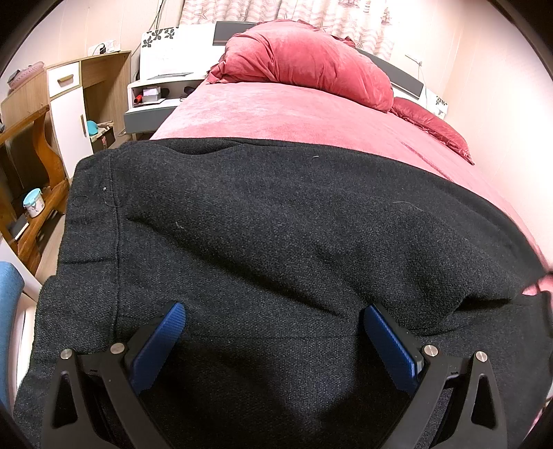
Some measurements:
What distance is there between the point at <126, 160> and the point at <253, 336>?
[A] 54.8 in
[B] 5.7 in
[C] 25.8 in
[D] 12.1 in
[B] 5.7 in
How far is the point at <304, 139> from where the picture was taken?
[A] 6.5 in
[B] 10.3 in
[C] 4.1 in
[B] 10.3 in
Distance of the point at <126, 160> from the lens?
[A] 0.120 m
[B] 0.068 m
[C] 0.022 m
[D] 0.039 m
[A] 0.120 m
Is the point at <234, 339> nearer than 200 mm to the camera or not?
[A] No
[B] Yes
[B] Yes
